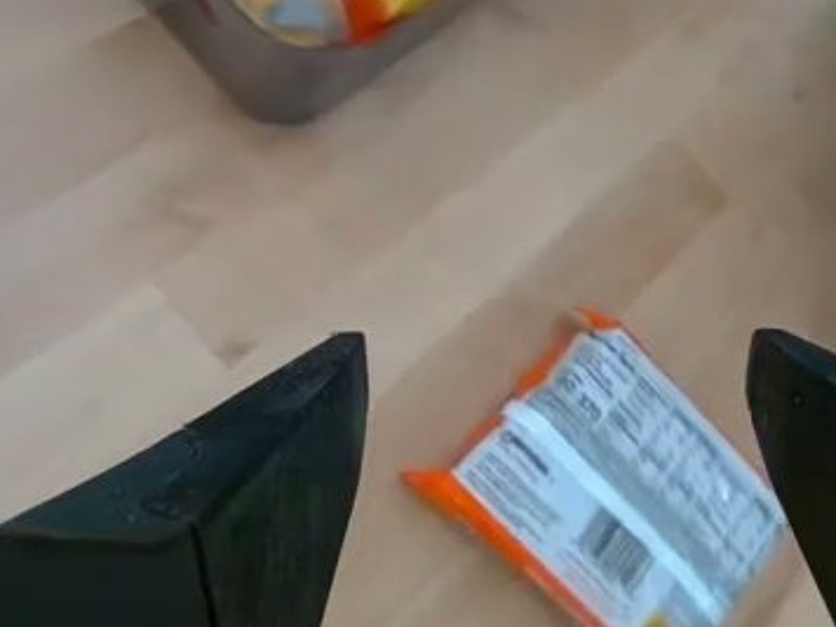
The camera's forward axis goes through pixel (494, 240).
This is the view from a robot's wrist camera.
Q: Measured from the gripper fingertips, where does the orange Maruchan packet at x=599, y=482 sit? Use millimetres and the camera axes x right, y down, z forward, and give x, y, z.
A: (32, 78, 194)
